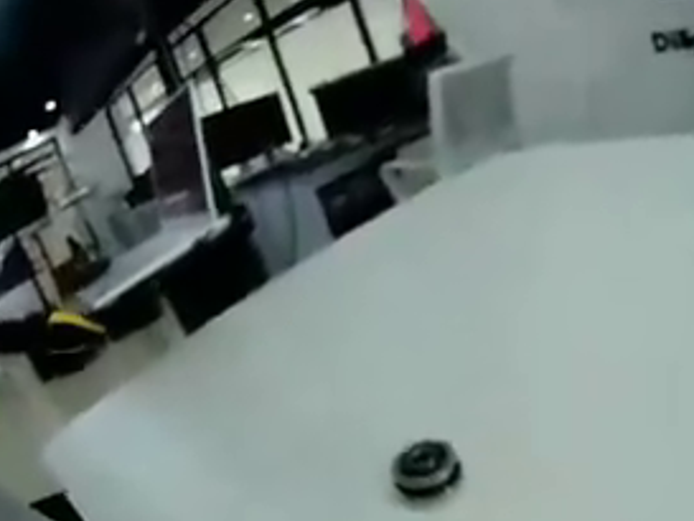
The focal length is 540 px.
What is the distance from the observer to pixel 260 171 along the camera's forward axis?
2.69m

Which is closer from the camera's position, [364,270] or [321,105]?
[364,270]

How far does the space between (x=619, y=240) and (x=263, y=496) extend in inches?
18.68

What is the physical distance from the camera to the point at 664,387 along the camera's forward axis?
314 millimetres

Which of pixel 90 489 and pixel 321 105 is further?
pixel 321 105

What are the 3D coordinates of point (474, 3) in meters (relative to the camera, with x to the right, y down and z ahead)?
(0.573, -1.266, 2.352)

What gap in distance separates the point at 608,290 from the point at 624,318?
2.33 inches

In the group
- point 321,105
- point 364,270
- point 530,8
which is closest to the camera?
point 364,270

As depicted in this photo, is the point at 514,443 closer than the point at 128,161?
Yes

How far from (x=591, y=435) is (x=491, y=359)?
135 mm

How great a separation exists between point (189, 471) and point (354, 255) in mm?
485

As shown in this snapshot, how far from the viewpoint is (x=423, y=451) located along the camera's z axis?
32.0cm

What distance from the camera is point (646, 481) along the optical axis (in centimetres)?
24.9

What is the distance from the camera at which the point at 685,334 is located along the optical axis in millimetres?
359

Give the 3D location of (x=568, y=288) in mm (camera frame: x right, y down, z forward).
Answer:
(219, 25, 501)

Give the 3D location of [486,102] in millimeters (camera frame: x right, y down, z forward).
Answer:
(493, -586, 1860)

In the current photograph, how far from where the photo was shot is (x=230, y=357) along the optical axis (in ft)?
2.07

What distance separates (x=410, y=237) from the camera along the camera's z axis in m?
0.84

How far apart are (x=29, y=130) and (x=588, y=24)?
4.97 meters

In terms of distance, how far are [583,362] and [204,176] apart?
0.66m

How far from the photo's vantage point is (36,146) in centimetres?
469.2

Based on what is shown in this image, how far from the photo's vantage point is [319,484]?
0.36 meters

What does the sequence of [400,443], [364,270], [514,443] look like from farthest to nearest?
[364,270]
[400,443]
[514,443]
